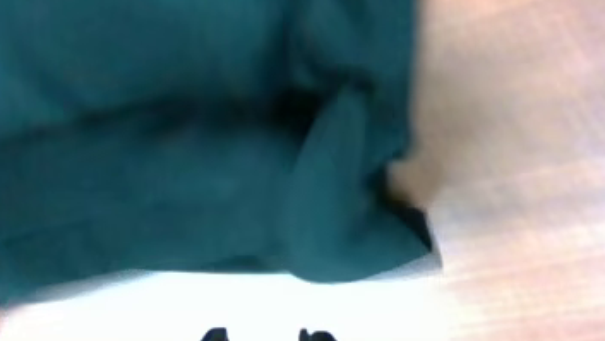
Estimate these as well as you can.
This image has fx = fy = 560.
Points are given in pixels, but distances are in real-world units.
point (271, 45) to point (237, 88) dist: 3.0 cm
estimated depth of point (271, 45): 27.2 cm
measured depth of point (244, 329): 34.7 cm
